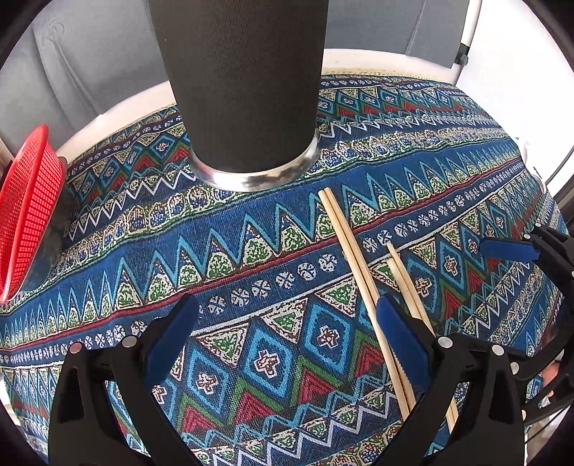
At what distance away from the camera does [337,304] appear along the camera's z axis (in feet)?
0.402

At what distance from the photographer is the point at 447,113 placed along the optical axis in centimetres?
24.5

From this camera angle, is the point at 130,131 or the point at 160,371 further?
the point at 130,131

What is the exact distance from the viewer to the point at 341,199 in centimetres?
15.6

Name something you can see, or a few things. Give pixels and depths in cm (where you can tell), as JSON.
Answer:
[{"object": "cloth", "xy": [251, 251], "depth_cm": 13.7}, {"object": "red basket", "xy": [25, 214]}, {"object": "chopsticks", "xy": [359, 262], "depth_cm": 13.1}, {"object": "cup", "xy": [248, 89], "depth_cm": 9.7}]

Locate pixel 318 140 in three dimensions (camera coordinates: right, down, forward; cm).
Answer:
(2.8, -8.1, 17.9)

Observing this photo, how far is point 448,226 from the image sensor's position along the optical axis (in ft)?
0.486

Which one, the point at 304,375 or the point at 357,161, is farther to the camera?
the point at 357,161

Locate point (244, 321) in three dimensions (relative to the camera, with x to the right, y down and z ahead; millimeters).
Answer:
(-24, 50, 118)

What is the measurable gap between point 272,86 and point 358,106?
0.556 ft

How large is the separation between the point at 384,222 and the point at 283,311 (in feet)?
0.304

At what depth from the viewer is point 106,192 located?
16.2 cm

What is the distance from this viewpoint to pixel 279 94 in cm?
10.7

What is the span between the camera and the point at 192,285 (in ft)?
0.410

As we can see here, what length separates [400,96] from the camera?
24.1 cm

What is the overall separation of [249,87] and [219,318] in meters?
0.129

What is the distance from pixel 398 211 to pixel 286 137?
0.098 m
